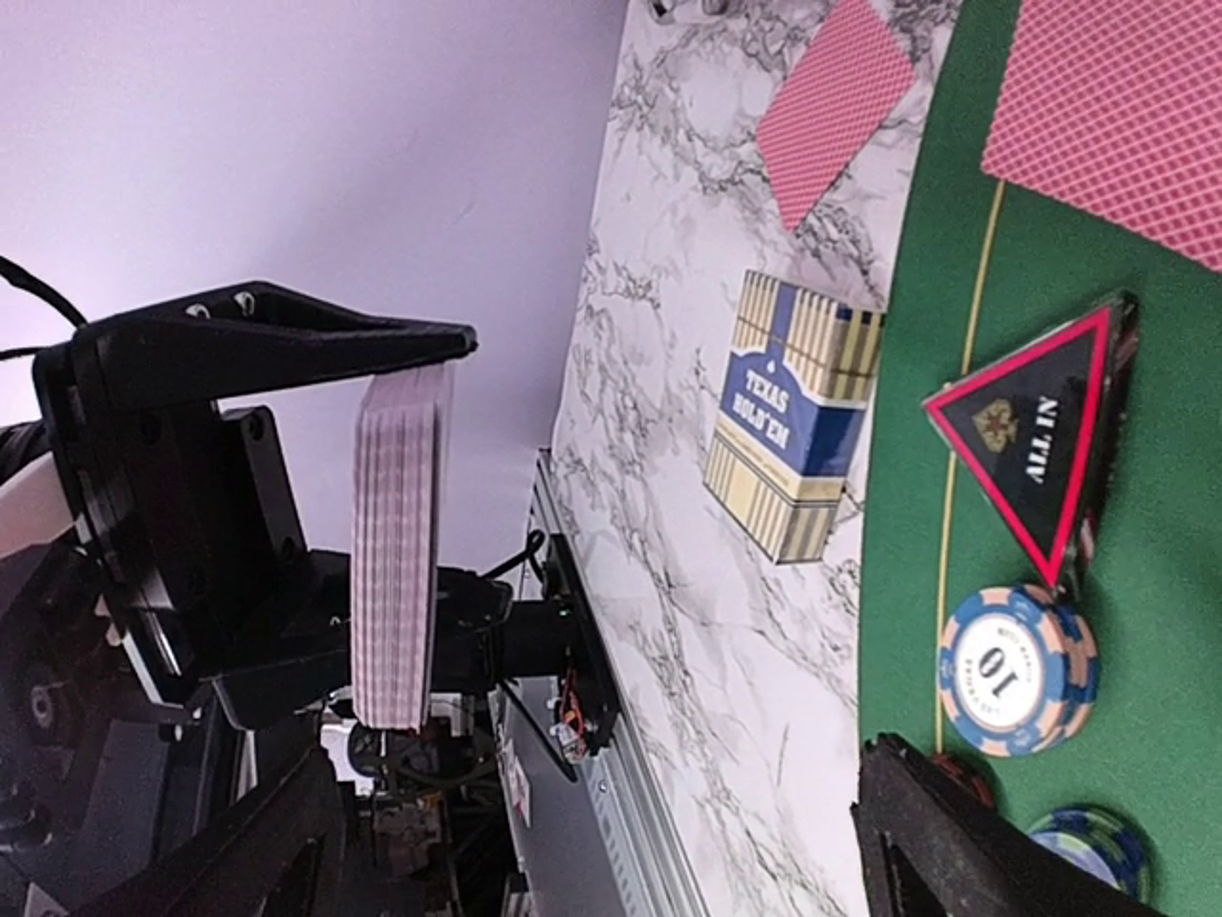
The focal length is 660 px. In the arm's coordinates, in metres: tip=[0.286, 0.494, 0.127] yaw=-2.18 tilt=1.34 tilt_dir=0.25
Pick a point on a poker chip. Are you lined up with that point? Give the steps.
Poker chip: at (1003, 654)
Spot straight below the gripper: (1008, 707)
Offset right in the picture: about 0.000 m
Offset up in the picture: about 0.012 m
Picture right, in the arm's axes = (cos(yaw), sin(yaw)) = (cos(-2.18), sin(-2.18)) = (-0.572, -0.820)
Picture up, in the arm's axes = (-sin(yaw), cos(yaw)) = (0.820, -0.572)
Move = offset right * picture right + offset up * picture up = 0.000 * (-0.572, -0.820) + 0.012 * (0.820, -0.572) = (0.010, -0.007) m
Target = tip + move = (0.286, 0.494) + (0.010, -0.007) = (0.296, 0.487) m
Length of the move = sqrt(0.010^2 + (-0.007)^2) = 0.012 m
Lined up (within 0.02 m)? 0.012 < 0.02, so yes
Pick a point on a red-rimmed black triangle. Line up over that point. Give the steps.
Red-rimmed black triangle: at (1028, 419)
Spot straight below the gripper: (1008, 707)
Offset right in the picture: about 0.011 m
Offset up in the picture: about 0.064 m
Picture right, in the arm's axes = (cos(yaw), sin(yaw)) = (cos(-2.18), sin(-2.18)) = (-0.572, -0.820)
Picture up, in the arm's axes = (-sin(yaw), cos(yaw)) = (0.820, -0.572)
Move = offset right * picture right + offset up * picture up = 0.011 * (-0.572, -0.820) + 0.064 * (0.820, -0.572) = (0.046, -0.046) m
Target = tip + move = (0.286, 0.494) + (0.046, -0.046) = (0.332, 0.448) m
Length of the move = sqrt(0.046^2 + (-0.046)^2) = 0.065 m
Lined up before the move (within 0.02 m)? 0.065 >= 0.02, so no
